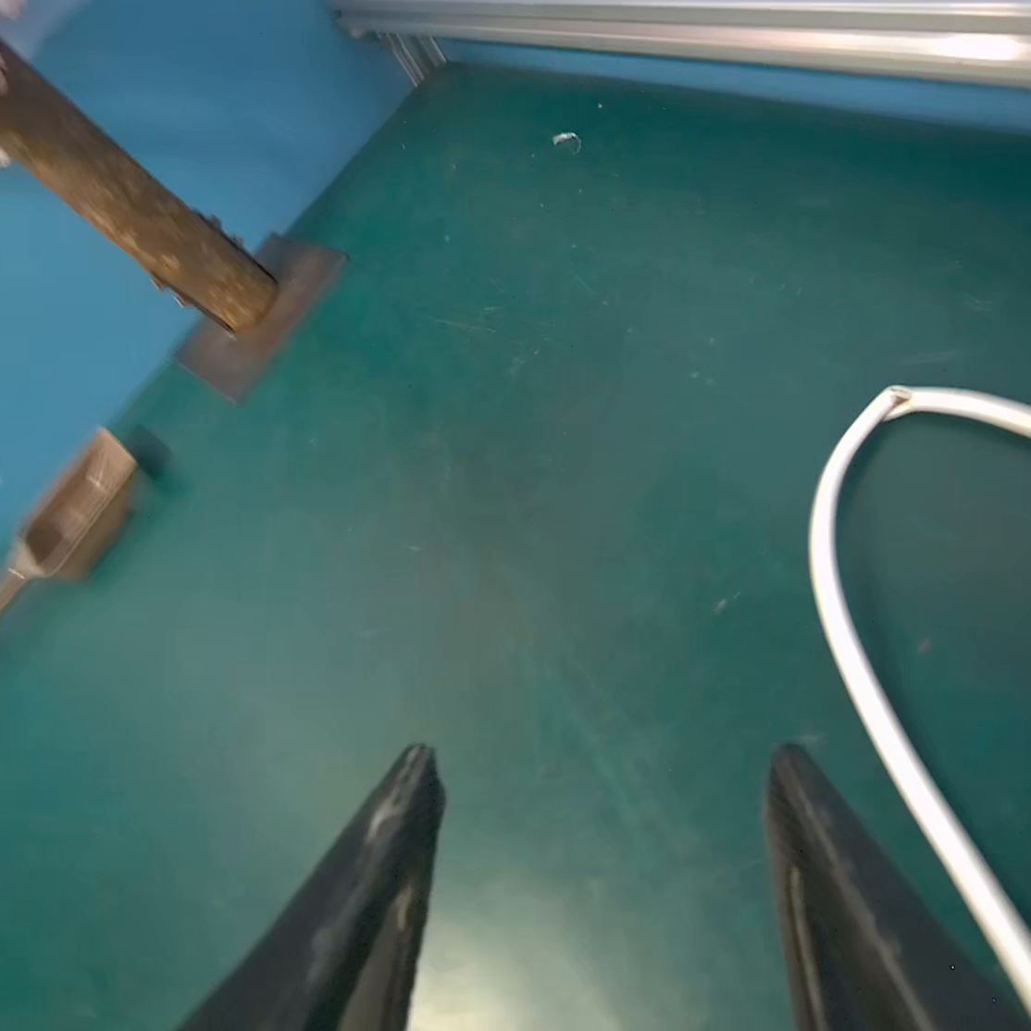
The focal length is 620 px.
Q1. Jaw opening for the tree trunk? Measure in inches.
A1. About 2.1 inches

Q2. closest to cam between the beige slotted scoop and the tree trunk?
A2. The tree trunk

